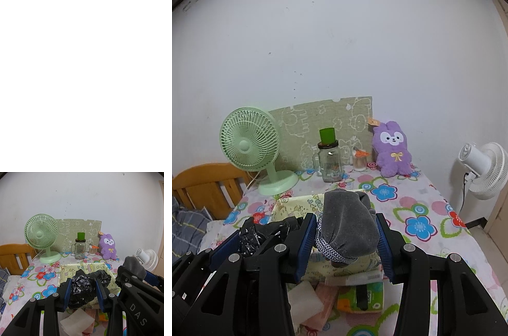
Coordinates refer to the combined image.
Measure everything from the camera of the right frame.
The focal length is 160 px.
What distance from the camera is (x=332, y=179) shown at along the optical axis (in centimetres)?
55.9

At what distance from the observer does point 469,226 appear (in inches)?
37.49

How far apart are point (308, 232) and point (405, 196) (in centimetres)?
40.7

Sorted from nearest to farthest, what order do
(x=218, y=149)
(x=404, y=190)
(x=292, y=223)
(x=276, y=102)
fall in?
(x=292, y=223), (x=404, y=190), (x=276, y=102), (x=218, y=149)

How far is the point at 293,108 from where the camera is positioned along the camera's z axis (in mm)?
590

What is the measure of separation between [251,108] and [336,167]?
0.334 metres

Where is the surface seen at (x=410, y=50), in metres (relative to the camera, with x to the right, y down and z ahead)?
(0.281, -0.492, 0.478)

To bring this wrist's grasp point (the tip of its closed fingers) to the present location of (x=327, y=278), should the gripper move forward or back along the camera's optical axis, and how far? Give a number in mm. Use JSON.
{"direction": "forward", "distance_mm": 88}

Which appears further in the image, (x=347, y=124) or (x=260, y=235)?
(x=347, y=124)

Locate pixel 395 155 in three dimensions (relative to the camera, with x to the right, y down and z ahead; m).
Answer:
(0.193, -0.044, 0.532)

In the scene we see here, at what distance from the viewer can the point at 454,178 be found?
73.2 centimetres

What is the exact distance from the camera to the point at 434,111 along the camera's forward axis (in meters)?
0.591

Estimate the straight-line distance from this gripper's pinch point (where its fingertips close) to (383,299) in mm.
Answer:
173

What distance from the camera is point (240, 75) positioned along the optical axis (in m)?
0.504

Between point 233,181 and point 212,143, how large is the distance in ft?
0.775

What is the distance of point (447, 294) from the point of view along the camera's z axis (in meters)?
0.042

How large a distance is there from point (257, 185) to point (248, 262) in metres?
0.635

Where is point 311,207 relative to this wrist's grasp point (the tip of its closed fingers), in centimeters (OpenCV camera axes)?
(-6.7, 4.1, 20.6)

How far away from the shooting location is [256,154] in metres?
0.432

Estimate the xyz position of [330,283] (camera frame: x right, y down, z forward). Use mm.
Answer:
(-16, 183, 204)

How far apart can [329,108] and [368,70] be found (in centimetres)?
21.9

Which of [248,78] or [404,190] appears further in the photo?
[248,78]

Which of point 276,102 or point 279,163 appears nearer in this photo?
point 276,102

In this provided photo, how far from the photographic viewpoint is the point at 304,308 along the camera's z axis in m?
0.163

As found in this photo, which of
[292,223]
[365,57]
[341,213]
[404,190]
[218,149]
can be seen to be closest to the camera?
[341,213]

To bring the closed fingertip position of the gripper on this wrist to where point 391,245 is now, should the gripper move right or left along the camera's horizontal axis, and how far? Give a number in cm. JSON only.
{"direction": "right", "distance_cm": 2.3}

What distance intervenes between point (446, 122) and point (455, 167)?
266 mm
